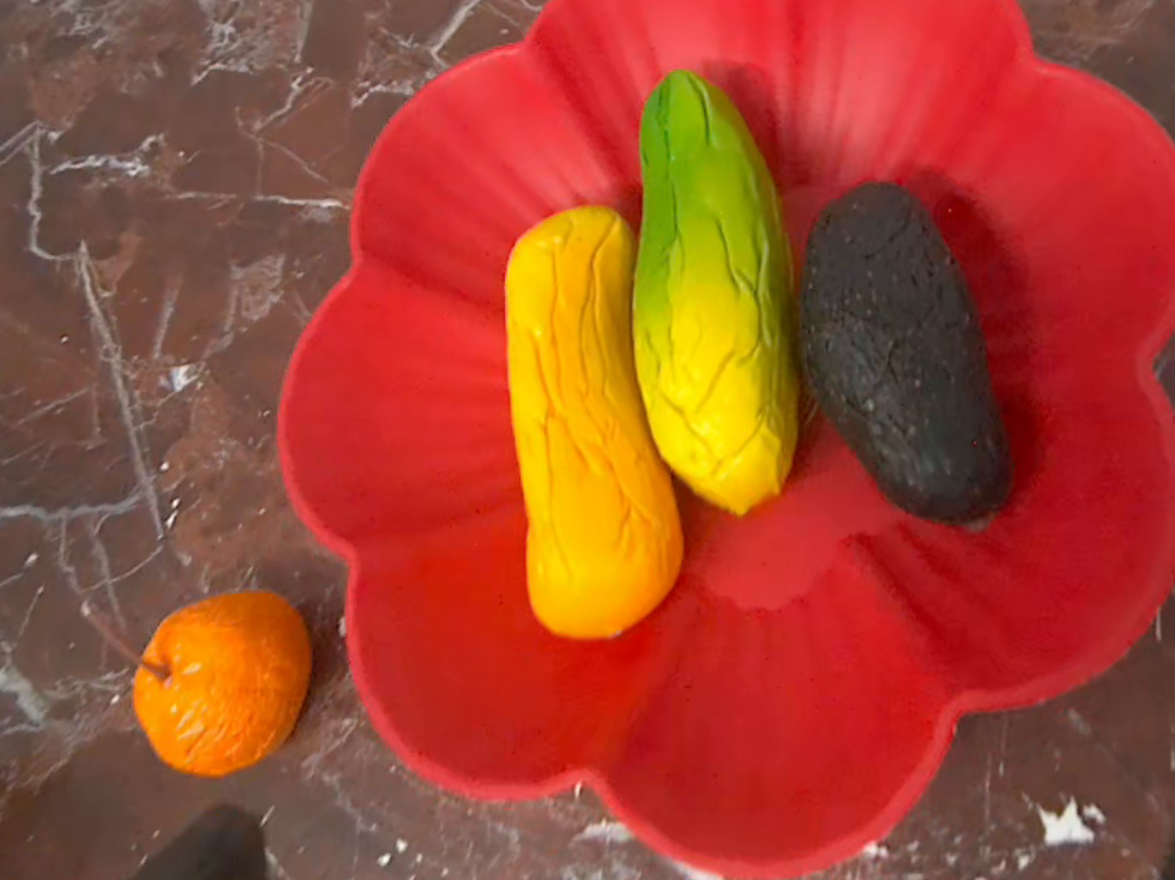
**With sorted(objs, key=lambda o: -o.x), would the dark avocado appear after or before a detection at the image's centre column?**
Before.

**If the dark avocado swapped spots with whatever lies at the centre of the frame, would the centre item head right or left?**
Right.

